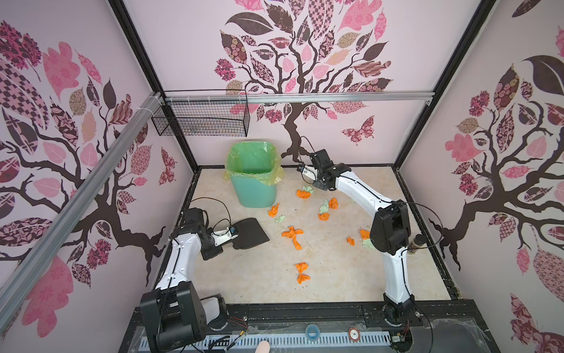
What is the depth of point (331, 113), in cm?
104.4
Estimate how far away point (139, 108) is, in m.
0.800
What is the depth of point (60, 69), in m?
0.529
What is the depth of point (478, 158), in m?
0.750
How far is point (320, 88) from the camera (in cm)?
93.8
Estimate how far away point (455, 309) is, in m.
0.784
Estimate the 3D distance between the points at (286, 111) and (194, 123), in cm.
46.3
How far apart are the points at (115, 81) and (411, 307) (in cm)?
117.3
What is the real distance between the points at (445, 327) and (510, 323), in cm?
17.6
